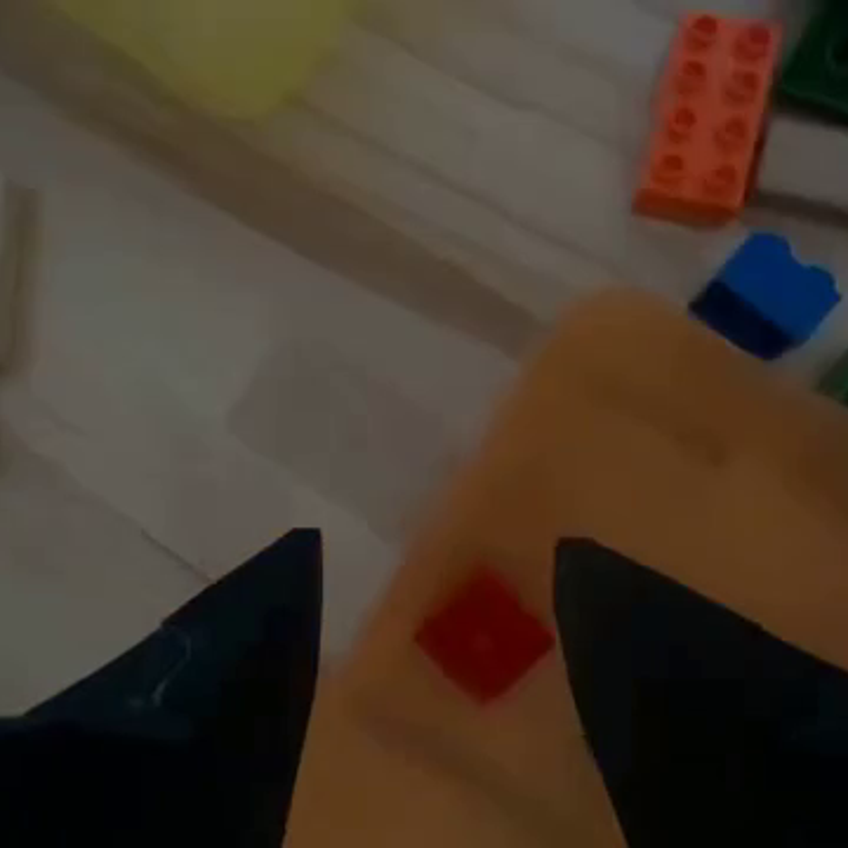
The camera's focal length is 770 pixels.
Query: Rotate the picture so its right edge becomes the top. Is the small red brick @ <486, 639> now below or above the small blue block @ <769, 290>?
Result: Below
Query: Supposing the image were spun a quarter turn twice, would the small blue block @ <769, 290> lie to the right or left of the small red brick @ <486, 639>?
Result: Left
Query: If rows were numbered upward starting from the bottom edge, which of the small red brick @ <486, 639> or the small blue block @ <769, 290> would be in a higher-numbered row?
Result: The small blue block
